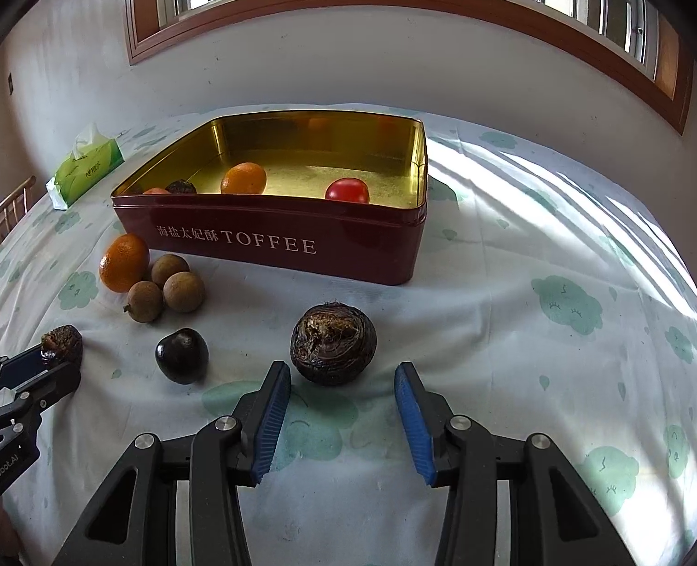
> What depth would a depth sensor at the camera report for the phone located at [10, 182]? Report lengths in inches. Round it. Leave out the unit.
Not in view.
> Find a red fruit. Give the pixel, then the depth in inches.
[347, 190], 7 inches
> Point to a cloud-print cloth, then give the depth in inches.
[573, 205], 10 inches
